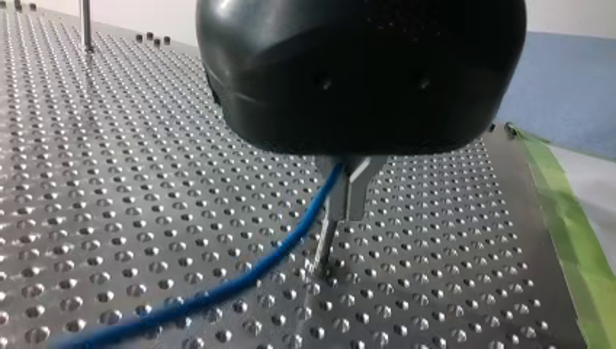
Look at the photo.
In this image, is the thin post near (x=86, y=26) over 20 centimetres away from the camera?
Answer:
yes
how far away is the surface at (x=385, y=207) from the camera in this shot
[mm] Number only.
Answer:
343
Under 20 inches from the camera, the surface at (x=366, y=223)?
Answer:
yes
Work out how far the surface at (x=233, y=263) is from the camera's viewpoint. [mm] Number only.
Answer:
248
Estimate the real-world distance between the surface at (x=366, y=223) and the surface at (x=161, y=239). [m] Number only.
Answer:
0.139
